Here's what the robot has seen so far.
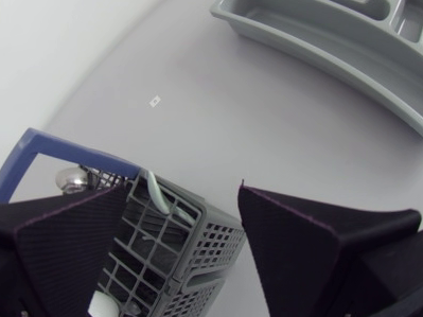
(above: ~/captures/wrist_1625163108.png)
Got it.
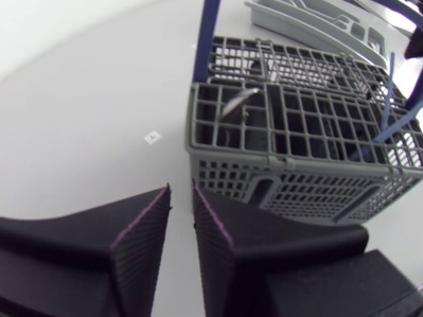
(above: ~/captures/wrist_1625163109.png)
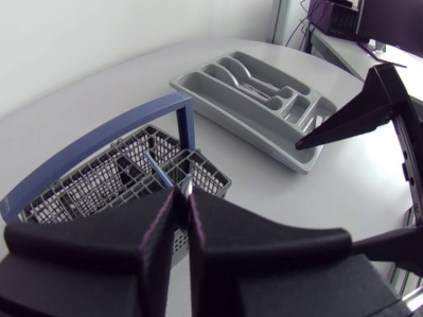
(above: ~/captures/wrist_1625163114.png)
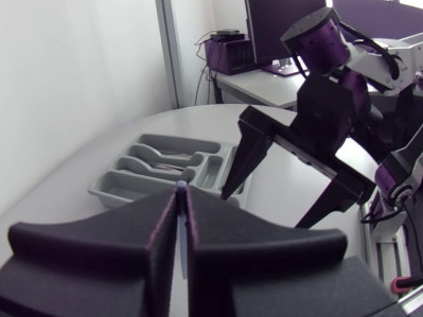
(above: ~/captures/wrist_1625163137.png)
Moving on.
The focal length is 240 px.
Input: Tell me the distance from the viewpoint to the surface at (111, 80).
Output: Around 90.6 centimetres.
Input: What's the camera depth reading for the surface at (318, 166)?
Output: It's about 22.2 centimetres away.
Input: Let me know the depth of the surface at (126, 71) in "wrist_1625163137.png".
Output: The surface at (126, 71) in "wrist_1625163137.png" sits about 98.7 centimetres away.
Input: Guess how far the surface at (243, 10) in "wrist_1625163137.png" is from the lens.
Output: Approximately 185.8 centimetres.
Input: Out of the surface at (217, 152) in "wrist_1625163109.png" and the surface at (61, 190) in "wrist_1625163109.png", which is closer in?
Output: The closer one is the surface at (217, 152) in "wrist_1625163109.png".
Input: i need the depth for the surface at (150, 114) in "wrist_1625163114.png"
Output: About 20.1 centimetres.
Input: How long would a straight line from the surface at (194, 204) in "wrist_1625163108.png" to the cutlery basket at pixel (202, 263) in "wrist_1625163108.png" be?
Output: It's about 5.6 centimetres.
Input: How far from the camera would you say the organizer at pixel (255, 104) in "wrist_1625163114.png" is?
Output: Maybe 50.6 centimetres.
